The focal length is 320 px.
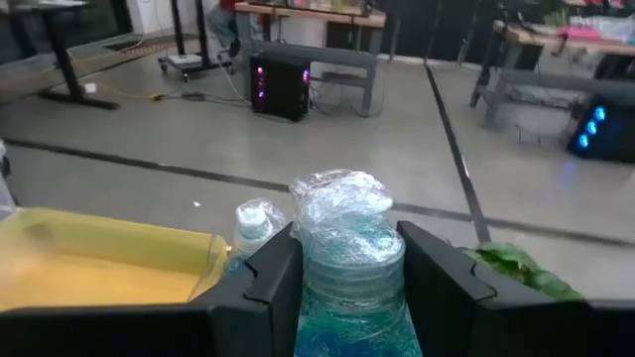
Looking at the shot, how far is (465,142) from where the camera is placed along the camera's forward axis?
2.752 m

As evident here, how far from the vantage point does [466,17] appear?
4.261 meters

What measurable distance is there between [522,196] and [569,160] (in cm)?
90.7

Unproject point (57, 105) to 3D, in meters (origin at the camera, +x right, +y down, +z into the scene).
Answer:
(-2.171, -0.587, 2.591)

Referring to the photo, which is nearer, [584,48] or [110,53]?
[584,48]

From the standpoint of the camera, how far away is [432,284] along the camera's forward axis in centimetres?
7.6

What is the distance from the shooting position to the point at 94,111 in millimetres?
2575

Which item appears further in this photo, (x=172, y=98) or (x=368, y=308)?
(x=172, y=98)

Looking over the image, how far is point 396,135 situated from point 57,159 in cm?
241.0

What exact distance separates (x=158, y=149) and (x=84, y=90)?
128.9 cm

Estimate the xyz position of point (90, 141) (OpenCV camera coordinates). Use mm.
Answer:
(-1616, -253, 2211)

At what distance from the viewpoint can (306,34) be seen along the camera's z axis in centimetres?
328.2

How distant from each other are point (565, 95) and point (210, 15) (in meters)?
3.524

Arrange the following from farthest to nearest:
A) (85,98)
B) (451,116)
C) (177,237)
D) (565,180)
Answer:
1. (451,116)
2. (85,98)
3. (565,180)
4. (177,237)

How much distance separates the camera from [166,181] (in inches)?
75.66

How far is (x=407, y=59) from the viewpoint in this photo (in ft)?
15.406

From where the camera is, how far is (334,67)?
309.8 centimetres
